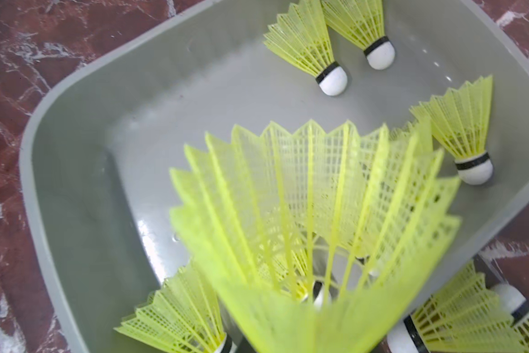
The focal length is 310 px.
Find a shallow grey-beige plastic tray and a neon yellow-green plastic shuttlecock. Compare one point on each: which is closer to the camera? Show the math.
Shallow grey-beige plastic tray: pixel (194, 78), depth ≈ 29.2 cm
Neon yellow-green plastic shuttlecock: pixel (457, 111), depth ≈ 23.9 cm
Compare the depths: 23.9 < 29.2
Closer to the camera: neon yellow-green plastic shuttlecock
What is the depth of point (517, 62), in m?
0.238
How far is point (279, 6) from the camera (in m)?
0.294
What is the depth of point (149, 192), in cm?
26.2
